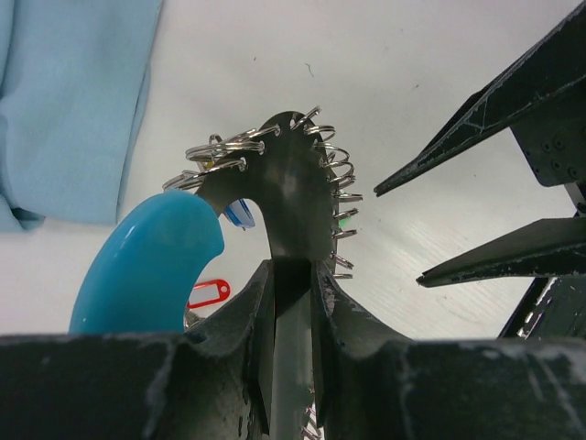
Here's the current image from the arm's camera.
Report the point-to-point distance between the point at (174, 141) and the point at (161, 27). I need it in cm. A rough figure will do.

12 cm

distance from camera to the point at (503, 177) in cm? A rough figure will do.

36 cm

Pick the farther one: the point at (507, 112) or the point at (174, 141).

the point at (174, 141)

Distance of the point at (118, 221) from the lens in cm? A rough figure will do.

35 cm

need distance the point at (114, 138) to the point at (486, 19)
I need it in cm. A rough figure will do.

40 cm

If I'm looking through this camera, how far away is the point at (161, 27) in cm? A rough figure will do.

37 cm

Distance from camera to the point at (114, 138): does it exceed 15 cm?

yes

Quick one: depth of the point at (486, 19) in cm? A rough figure will do.

37 cm

